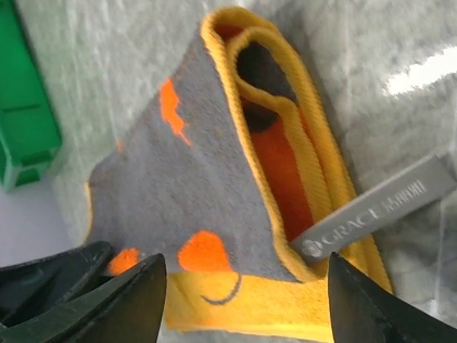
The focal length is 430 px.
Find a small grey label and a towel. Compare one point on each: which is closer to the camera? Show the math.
Small grey label: at (427, 181), depth ≈ 12.8 cm
Towel: at (228, 165), depth ≈ 17.5 cm
Comparison: 12.8 < 17.5
Answer: small grey label
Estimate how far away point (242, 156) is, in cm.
16.2
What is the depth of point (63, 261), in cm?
29.9
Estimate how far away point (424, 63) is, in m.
0.12
